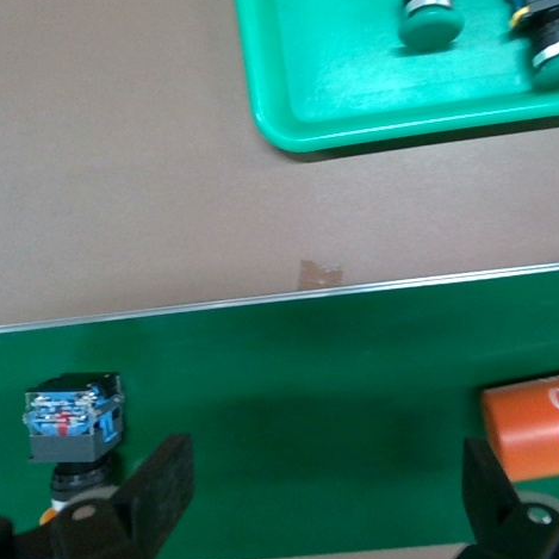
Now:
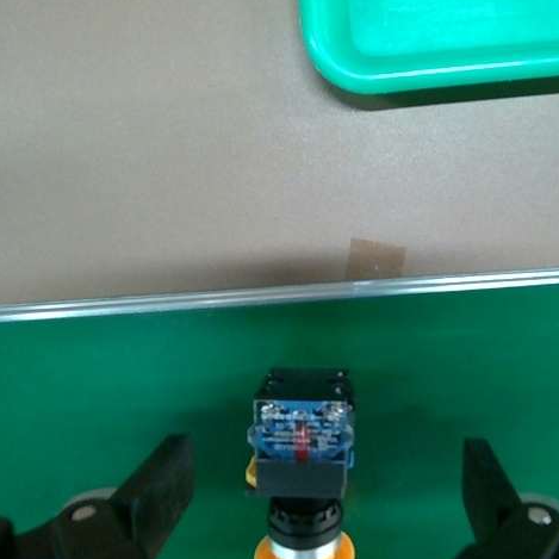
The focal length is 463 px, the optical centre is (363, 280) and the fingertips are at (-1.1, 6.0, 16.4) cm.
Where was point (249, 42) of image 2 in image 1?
[217, 116]
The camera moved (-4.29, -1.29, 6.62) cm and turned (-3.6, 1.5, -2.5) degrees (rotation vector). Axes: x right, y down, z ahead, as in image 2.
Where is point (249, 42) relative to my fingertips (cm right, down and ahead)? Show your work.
Match in image 1: (217, 116)
Lens distortion: small
With the camera's turn undone = (217, 116) rotated by (3.6, -1.5, 2.5) degrees = (208, 74)
Shift in x = 208 - 249 = -41 px
Pixels from centre = 208 - 363 = -155 px
Depth = (focal length * move right - pixels from centre * move ahead) / shift = (463 * (-4.29) - (-155) * 6.62) / (-41) = (-1986.27 - (-1026.1)) / (-41) = -960.17 / (-41) = 23.4 cm
Right of the camera: about -5.8 cm
Down from the camera: about -12.2 cm
Offset = (right, down, depth) - fingertips = (-5.8, -12.2, 23.4) - (-1.1, 6.0, 16.4) = (-4.7, -18.2, 7.0) cm
Between the fingers? no
